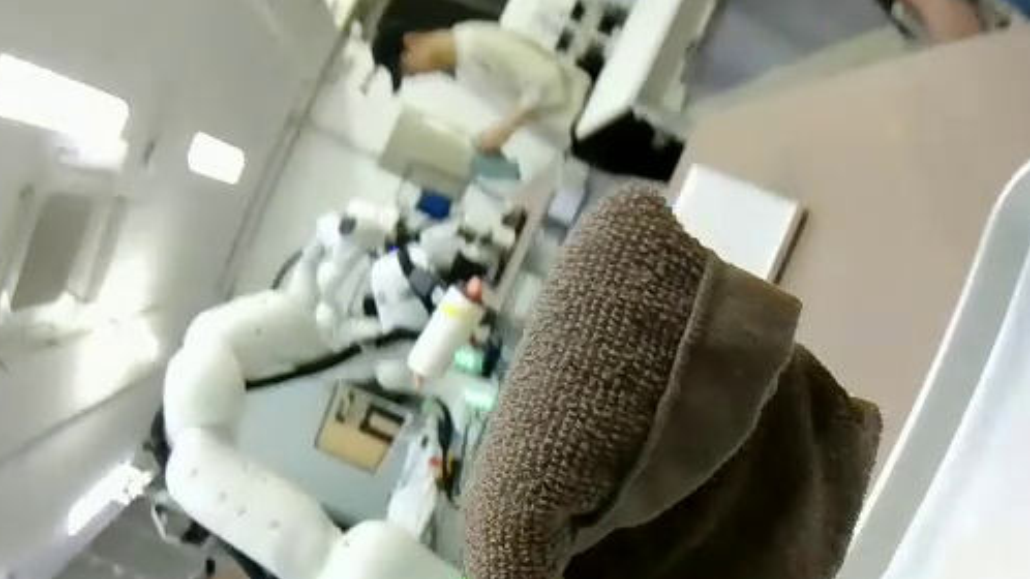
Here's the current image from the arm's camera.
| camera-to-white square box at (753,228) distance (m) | 0.645 |
